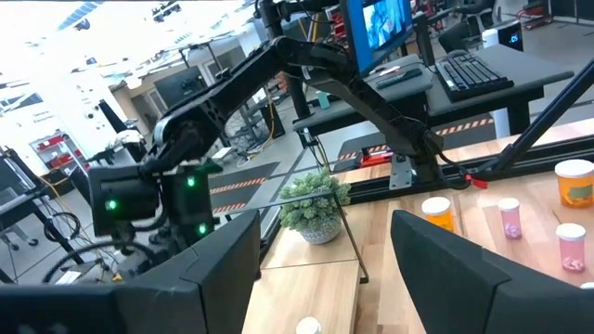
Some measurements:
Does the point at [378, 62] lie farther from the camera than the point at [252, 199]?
No.
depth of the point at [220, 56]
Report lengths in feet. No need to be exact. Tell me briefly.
16 feet.
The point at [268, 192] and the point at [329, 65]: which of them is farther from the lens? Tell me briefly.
The point at [268, 192], by depth.
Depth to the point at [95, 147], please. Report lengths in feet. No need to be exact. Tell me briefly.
It's roughly 15 feet from the lens.
